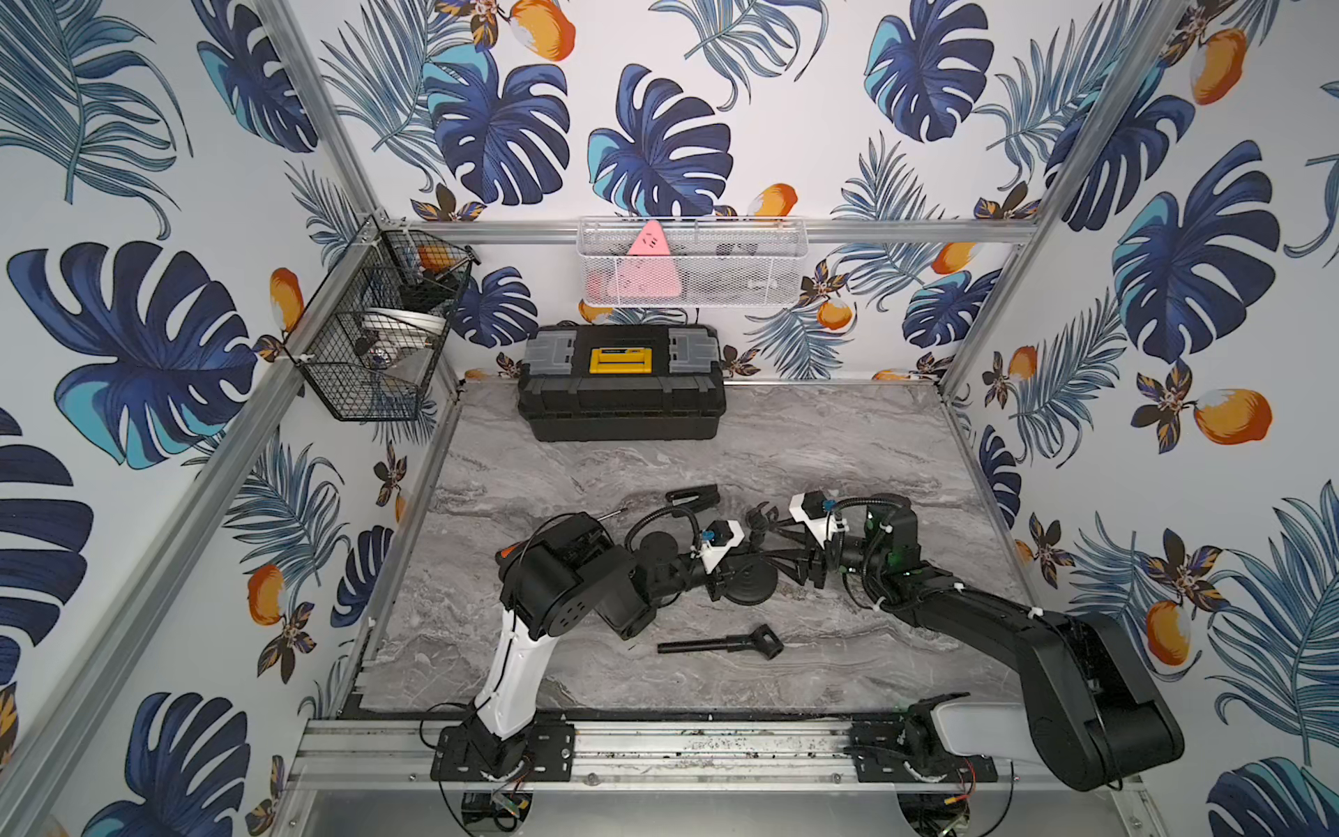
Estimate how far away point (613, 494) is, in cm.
104.4
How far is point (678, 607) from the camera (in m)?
0.899
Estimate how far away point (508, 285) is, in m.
1.063
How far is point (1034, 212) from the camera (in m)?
0.935
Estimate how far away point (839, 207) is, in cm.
93.0
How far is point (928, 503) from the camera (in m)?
1.037
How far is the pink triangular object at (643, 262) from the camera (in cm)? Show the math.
Actual size ≈ 12.2 cm
Edges: (643, 226), (643, 298)
Apparent size = 298 - 226 = 72 px
Focal length ≈ 520 px
Depth = focal length × actual size / apparent size = 520 × 12.2 / 72 = 88.1 cm
